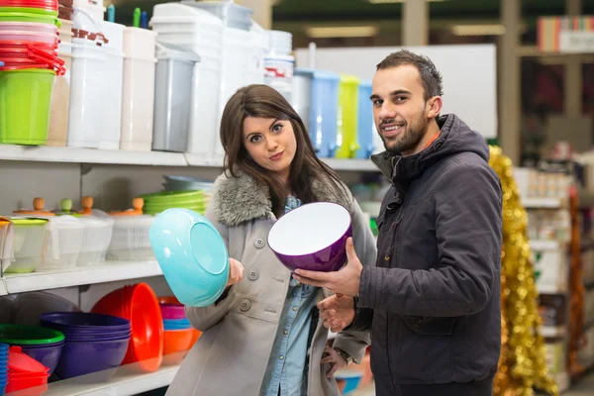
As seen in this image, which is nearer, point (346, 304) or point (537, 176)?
point (346, 304)

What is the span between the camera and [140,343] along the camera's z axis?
289 cm

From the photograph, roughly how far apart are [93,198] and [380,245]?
1.48 meters

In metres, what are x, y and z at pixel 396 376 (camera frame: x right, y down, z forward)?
(0.25, 0.46, 2.08)

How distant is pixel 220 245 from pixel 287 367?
0.44m

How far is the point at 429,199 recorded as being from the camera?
6.54 ft

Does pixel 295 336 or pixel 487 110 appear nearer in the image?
pixel 295 336

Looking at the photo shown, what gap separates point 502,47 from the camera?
10102 mm

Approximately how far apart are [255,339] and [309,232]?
39cm

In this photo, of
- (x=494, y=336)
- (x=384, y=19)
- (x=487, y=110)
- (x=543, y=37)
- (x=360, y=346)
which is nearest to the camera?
(x=494, y=336)

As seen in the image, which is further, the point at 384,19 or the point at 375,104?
the point at 384,19

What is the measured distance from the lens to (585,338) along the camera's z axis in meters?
7.57

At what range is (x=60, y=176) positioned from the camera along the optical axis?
3.09 metres

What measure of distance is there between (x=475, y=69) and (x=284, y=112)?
2.37m

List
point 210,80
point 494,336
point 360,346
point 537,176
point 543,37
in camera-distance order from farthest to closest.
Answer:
point 543,37, point 537,176, point 210,80, point 360,346, point 494,336

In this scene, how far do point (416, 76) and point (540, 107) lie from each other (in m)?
9.80

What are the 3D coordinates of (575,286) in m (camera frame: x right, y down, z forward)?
(2.45, 0.78, 7.14)

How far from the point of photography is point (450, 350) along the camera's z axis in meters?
2.01

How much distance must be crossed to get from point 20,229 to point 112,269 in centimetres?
39

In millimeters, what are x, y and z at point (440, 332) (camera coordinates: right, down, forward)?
(355, 333, 2014)

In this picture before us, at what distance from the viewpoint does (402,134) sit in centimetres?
208

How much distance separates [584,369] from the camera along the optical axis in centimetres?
757

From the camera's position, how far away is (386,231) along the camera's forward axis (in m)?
2.15
